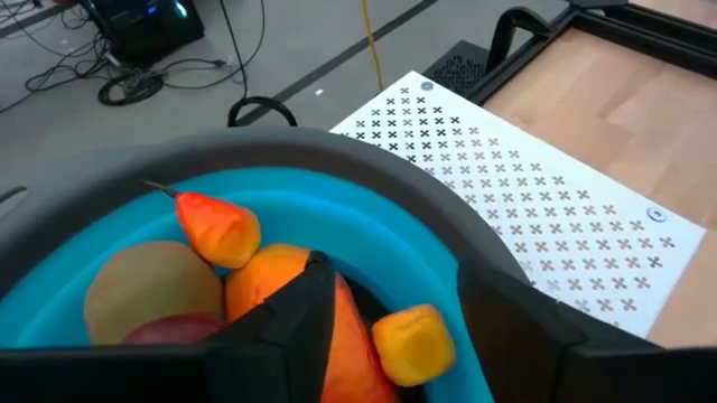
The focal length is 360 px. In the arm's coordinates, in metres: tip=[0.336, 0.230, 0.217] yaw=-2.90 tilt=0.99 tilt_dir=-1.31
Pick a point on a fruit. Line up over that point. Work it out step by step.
Fruit: at (411, 336)
Spot straight below the gripper: (392, 302)
Gap right in the image ≈ 0.006 m
Gap up in the image ≈ -0.014 m
Image right, in the arm's axes = (cos(yaw), sin(yaw)) = (cos(-2.90), sin(-2.90)) = (-0.971, -0.239)
Image up, in the arm's axes = (-sin(yaw), cos(yaw)) = (0.239, -0.971)
Move = gap right × image right + gap up × image up = 0.006 × (-0.971, -0.239) + (-0.014) × (0.239, -0.971) = (-0.009, 0.012) m
New position = tip + move = (0.336, 0.230) + (-0.009, 0.012) = (0.327, 0.242) m
Length of the move = √((-0.009)² + 0.012²) = 0.015 m
Lined up to begin with (within 0.02 m)? 0.015 < 0.02, so yes
